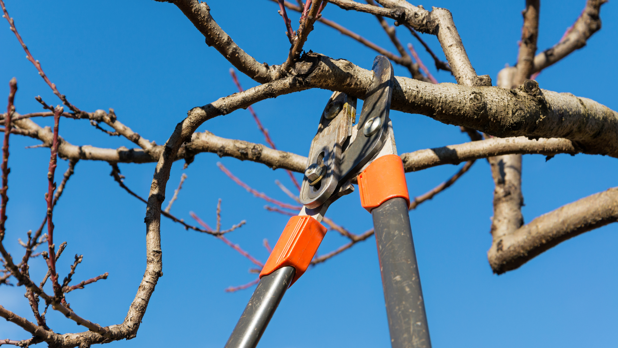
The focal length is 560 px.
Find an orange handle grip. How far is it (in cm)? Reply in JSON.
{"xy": [295, 246], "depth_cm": 56.4}
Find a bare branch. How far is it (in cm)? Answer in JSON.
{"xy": [485, 150], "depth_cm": 94.3}
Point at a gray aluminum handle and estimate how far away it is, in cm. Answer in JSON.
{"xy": [400, 275], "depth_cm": 48.3}
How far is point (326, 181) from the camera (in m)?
0.596
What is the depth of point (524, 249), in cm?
105.4
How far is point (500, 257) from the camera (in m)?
1.106
